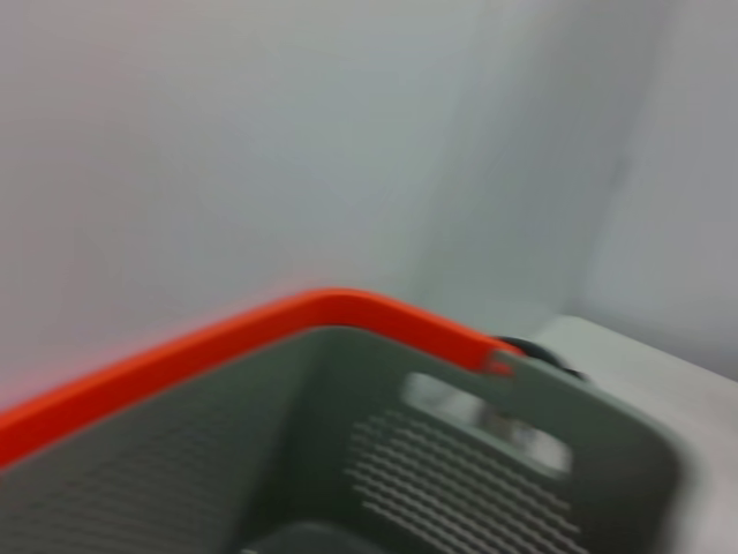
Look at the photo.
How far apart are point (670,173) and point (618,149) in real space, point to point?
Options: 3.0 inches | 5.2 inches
3.0 inches
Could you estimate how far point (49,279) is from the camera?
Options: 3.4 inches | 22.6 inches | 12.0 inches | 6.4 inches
12.0 inches
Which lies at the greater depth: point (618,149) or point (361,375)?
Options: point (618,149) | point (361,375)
point (618,149)
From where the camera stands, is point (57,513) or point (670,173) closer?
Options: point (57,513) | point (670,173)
point (57,513)
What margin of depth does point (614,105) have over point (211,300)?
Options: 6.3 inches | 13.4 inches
13.4 inches
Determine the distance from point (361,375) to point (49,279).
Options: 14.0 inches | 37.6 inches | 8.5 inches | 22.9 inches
8.5 inches
